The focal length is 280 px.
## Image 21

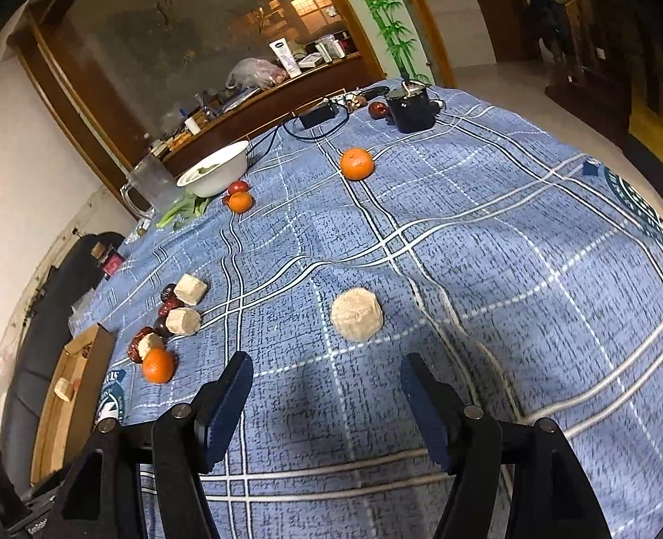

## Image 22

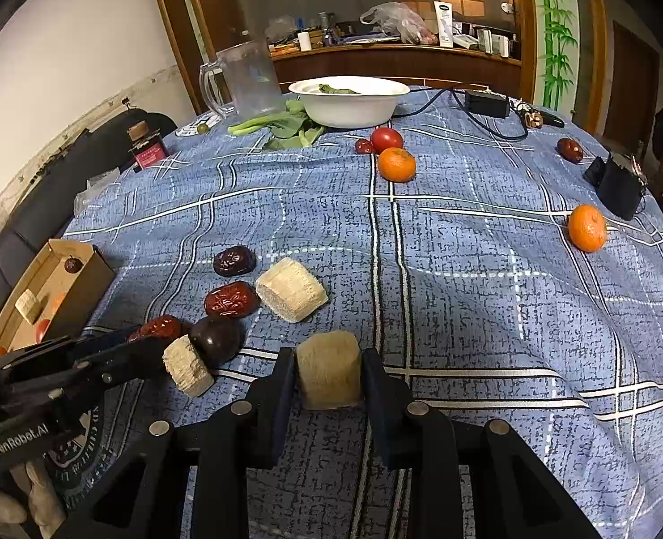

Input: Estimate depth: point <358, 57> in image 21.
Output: about 72.0 centimeters
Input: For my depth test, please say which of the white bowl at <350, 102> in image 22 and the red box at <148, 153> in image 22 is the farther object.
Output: the red box
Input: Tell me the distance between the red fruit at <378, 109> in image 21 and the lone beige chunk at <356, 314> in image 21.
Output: about 36.9 centimeters
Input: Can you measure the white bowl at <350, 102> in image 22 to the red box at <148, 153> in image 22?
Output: about 33.4 centimeters
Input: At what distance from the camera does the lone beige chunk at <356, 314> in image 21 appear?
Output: about 15.2 centimeters
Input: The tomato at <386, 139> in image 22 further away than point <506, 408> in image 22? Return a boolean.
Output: true
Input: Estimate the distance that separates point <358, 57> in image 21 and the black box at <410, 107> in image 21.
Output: about 67.0 centimeters
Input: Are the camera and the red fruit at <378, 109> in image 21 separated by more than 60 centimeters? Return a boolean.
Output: false
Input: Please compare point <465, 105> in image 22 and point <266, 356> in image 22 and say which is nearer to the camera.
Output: point <266, 356> in image 22
